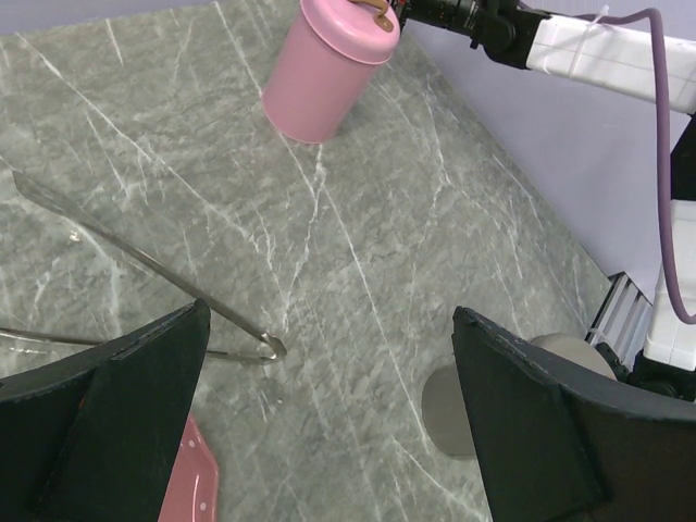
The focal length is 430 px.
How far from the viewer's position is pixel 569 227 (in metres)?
0.80

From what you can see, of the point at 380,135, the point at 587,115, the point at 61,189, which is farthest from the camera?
the point at 587,115

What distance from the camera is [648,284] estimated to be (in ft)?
2.50

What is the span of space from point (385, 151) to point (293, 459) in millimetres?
414

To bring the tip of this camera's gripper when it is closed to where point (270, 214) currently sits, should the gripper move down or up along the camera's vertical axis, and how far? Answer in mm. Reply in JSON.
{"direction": "up", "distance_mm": 72}

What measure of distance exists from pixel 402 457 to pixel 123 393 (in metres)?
0.40

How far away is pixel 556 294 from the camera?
661 mm

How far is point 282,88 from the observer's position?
0.49m

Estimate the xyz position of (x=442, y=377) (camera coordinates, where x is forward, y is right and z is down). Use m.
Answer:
(0.474, 0.106, 0.127)

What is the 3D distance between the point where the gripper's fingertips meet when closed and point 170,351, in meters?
0.05

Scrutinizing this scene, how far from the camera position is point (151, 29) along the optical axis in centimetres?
49.7

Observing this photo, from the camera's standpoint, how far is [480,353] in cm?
11.8

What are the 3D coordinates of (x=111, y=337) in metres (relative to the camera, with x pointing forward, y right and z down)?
(0.356, -0.198, 0.062)

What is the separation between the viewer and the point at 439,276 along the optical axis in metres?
0.56

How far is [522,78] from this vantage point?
0.72 m

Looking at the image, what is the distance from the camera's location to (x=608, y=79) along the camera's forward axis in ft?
1.43

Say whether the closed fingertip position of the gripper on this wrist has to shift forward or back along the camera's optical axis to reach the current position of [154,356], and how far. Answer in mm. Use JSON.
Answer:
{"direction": "back", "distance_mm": 40}

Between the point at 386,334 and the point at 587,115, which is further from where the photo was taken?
the point at 587,115

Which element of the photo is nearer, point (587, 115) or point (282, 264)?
point (282, 264)

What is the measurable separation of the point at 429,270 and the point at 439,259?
0.092 ft

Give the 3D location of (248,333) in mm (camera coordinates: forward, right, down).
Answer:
(412, -95, 67)

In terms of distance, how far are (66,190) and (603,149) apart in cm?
75.7

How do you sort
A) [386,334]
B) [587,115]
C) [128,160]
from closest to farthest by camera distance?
[128,160], [386,334], [587,115]

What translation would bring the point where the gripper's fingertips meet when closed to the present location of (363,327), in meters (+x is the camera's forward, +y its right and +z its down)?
(0.326, 0.025, 0.054)

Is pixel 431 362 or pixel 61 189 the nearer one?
pixel 61 189

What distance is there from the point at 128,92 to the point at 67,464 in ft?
1.55

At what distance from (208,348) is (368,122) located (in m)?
0.39
